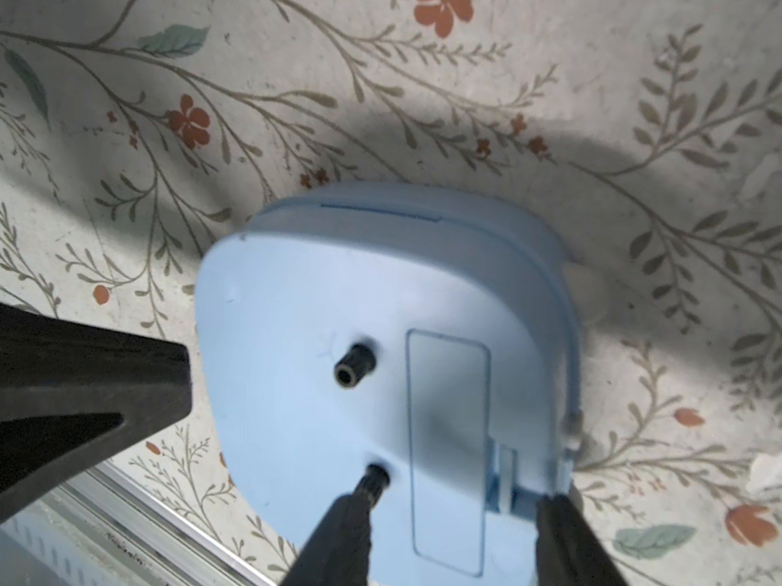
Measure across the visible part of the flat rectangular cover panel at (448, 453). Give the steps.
Physical size ≈ 1.8 cm
Opposite edges: (410, 454), (488, 453)
Apparent size = √((488 - 410)² + (454 - 453)²) = 78 px
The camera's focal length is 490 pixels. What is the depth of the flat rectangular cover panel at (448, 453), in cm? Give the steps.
Distance from the camera = focal length × physical size / apparent size = 490 × 1.8 / 78 = 11.3 cm
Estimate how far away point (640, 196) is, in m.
0.11
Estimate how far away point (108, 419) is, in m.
0.12
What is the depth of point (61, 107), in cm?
17.3
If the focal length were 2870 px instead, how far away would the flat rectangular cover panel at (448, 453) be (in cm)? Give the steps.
Distance from the camera = focal length × physical size / apparent size = 2870 × 1.8 / 78 = 66.2 cm
